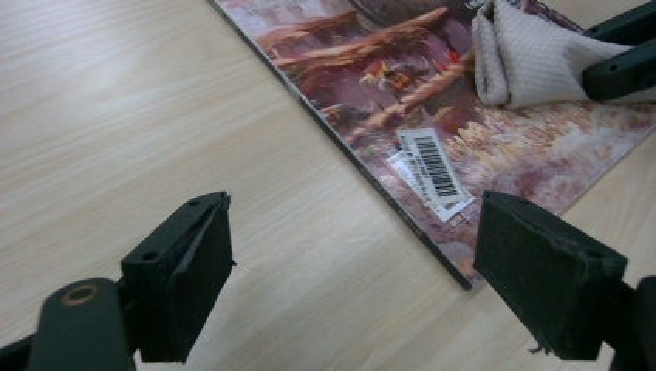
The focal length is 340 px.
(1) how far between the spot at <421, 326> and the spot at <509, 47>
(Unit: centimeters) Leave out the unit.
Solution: 13.1
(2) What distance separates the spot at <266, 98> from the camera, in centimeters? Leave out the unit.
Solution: 16.9
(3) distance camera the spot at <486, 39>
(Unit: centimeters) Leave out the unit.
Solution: 16.6
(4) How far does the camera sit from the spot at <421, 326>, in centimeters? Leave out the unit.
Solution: 11.9
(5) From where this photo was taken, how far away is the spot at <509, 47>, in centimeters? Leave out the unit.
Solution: 15.6
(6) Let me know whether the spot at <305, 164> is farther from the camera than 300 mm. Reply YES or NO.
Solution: NO
